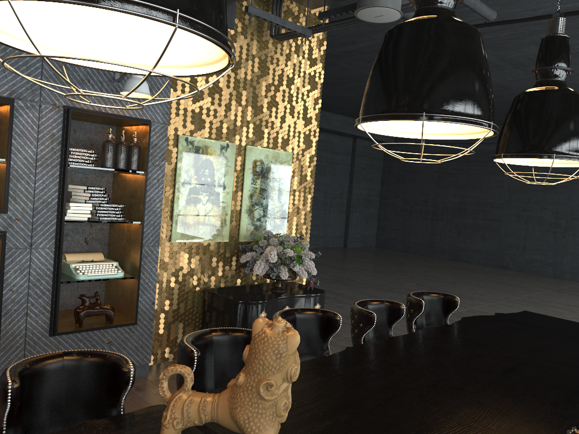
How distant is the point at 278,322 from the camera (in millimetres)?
1610

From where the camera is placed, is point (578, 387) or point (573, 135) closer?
point (578, 387)

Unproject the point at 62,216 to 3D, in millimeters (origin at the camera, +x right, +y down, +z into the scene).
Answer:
(-1792, 33, 3957)

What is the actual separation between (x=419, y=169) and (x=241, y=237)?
12928 millimetres

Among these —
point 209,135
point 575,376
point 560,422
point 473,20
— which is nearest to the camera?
point 560,422

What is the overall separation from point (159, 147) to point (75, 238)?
118 cm

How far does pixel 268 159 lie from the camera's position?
5.79m

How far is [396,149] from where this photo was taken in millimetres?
18080

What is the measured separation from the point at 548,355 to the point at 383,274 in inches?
351

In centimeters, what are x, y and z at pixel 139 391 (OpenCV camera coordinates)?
(-130, 156, 435)

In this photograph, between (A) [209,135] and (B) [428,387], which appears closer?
(B) [428,387]

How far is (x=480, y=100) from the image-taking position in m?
2.01

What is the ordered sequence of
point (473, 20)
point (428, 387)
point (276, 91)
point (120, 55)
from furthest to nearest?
1. point (473, 20)
2. point (276, 91)
3. point (428, 387)
4. point (120, 55)

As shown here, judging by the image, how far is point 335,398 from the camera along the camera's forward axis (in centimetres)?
230

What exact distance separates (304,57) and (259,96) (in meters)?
0.88

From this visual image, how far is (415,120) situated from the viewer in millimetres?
1961

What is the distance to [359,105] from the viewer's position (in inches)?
549

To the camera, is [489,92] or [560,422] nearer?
[489,92]

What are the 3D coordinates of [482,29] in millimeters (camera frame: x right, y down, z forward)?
(2715, -2572, 7049)

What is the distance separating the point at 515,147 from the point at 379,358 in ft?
5.08

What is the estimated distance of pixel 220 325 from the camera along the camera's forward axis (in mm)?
5094

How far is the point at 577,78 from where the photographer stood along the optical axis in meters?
9.19

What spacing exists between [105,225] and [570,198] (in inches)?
520
